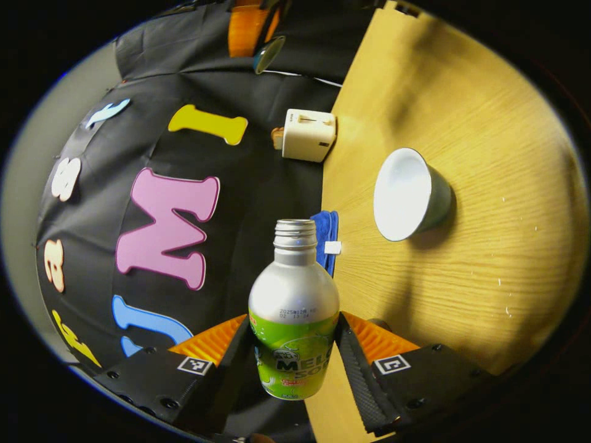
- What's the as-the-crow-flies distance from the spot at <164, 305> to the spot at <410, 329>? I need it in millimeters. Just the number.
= 579
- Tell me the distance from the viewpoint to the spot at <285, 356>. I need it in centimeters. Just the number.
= 9.7
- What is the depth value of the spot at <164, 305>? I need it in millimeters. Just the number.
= 419
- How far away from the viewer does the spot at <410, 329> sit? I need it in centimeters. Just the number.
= 14.2
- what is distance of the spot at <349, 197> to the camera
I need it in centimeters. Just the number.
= 39.0
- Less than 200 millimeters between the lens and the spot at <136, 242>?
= nope
